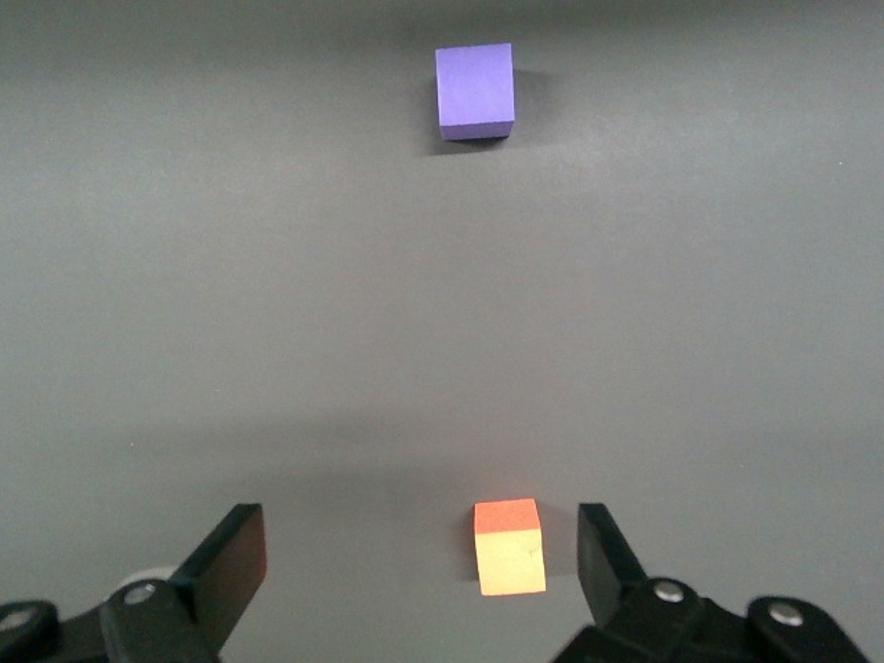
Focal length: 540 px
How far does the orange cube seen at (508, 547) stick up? 0.060 m
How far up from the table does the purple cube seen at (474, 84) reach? 0.056 m
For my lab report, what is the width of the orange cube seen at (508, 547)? 0.058 m
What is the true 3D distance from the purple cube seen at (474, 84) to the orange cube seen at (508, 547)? 0.401 m
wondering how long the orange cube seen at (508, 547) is 0.084 m
